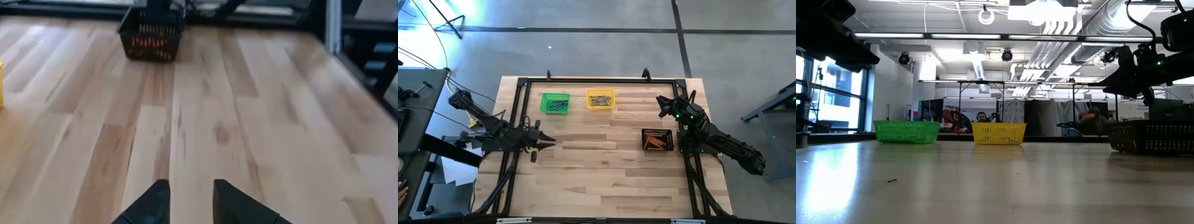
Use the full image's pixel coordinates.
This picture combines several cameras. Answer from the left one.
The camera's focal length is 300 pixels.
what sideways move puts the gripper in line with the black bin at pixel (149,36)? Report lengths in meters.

Maybe 0.040 metres to the left.

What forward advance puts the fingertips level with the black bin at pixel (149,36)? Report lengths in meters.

Looks like 0.428 metres.

